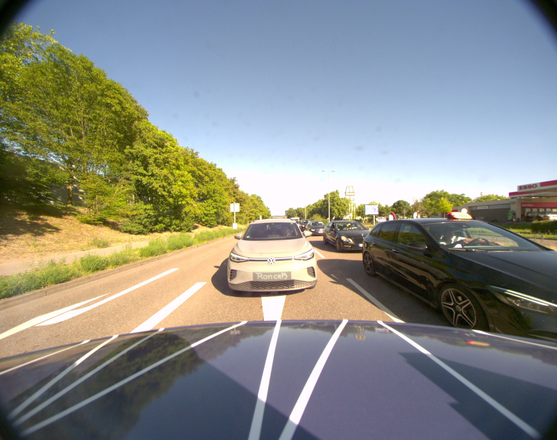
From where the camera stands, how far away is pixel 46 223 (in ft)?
36.1

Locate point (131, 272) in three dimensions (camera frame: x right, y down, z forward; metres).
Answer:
(-5.40, 1.83, 7.11)

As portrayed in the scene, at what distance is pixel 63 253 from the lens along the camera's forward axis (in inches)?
350

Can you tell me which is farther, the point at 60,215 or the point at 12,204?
the point at 60,215

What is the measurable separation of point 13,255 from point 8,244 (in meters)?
1.17

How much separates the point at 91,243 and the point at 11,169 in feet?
20.0

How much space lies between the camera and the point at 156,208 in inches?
619

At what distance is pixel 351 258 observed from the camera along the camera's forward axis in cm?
823

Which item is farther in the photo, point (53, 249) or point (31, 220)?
point (31, 220)

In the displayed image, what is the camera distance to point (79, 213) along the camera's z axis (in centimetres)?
1442

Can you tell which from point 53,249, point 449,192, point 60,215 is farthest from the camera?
point 449,192

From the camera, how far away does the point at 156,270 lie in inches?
289

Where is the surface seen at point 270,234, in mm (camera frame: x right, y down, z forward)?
(-225, 315, 5094)

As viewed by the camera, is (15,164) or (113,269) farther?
(15,164)

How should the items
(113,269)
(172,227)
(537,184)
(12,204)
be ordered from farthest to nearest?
(537,184)
(172,227)
(12,204)
(113,269)

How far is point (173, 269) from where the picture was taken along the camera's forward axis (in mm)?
7283

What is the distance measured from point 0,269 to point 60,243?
3.74m

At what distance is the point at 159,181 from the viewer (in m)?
14.6

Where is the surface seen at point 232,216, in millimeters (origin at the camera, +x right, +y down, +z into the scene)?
(-9640, -1188, 39843)

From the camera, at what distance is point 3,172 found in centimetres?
929

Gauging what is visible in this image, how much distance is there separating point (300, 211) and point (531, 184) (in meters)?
51.2

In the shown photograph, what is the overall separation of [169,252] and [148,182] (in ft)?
21.5

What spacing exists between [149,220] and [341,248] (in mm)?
14437
